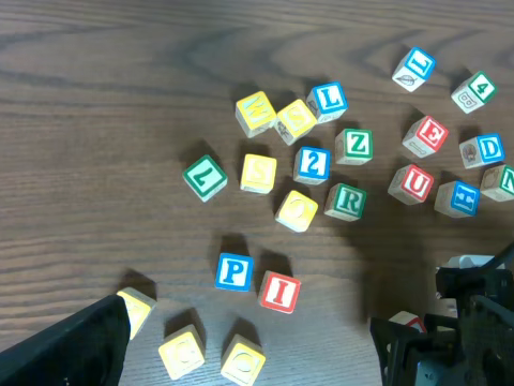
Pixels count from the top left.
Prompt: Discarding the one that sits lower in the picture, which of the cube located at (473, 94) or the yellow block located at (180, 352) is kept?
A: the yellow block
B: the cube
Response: B: the cube

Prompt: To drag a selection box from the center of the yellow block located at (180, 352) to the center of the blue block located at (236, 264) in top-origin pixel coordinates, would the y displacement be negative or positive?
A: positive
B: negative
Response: B: negative

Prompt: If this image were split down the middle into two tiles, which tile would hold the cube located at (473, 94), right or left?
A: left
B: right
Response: B: right

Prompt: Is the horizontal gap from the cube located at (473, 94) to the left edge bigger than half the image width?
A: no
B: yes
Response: B: yes

